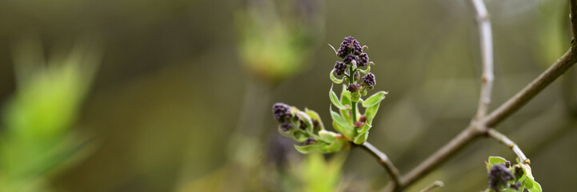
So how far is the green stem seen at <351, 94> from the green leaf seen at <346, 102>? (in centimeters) 1.6cm.
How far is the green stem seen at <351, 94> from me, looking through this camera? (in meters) 0.239m.
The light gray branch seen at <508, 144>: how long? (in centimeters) 2.0cm.
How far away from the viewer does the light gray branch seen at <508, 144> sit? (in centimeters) 26.2cm.
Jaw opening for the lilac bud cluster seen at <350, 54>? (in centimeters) 1.2cm.
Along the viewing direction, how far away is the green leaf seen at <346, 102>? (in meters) 0.255m.
